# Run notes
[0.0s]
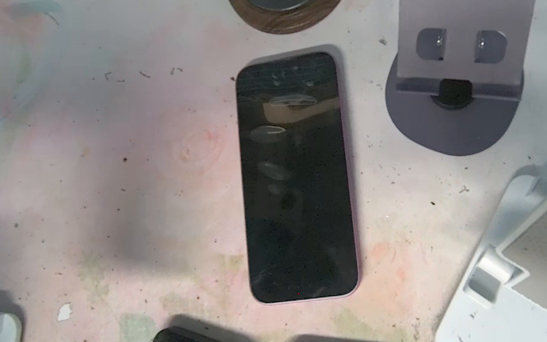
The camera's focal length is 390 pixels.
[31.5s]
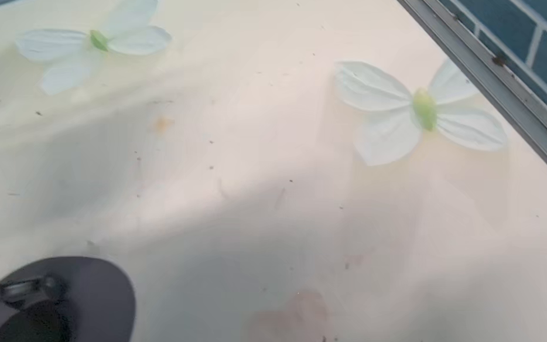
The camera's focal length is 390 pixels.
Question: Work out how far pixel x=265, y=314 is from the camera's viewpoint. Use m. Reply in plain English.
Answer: Looks like 0.185m.

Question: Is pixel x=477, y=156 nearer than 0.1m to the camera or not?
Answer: no

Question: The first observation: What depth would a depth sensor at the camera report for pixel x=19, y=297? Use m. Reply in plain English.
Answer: 0.330m from the camera.

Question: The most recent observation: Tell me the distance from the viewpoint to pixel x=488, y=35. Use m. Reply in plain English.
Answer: Around 0.297m.

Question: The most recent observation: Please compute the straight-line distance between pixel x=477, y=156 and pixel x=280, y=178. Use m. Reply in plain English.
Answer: Approximately 0.110m.

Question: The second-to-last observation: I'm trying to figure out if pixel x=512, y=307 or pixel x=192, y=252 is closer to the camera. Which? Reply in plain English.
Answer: Pixel x=512, y=307 is in front.

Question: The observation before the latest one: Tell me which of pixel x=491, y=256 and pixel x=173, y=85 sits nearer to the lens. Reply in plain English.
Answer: It looks like pixel x=491, y=256 is nearer.

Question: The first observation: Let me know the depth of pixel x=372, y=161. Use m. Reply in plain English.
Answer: Roughly 0.248m.

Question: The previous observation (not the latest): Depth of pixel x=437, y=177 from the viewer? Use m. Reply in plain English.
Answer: Approximately 0.231m.

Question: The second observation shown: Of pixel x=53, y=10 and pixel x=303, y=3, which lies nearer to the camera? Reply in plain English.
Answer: It's pixel x=303, y=3.

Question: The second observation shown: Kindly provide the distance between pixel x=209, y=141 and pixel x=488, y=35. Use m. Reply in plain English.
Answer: Best guess: 0.235m.

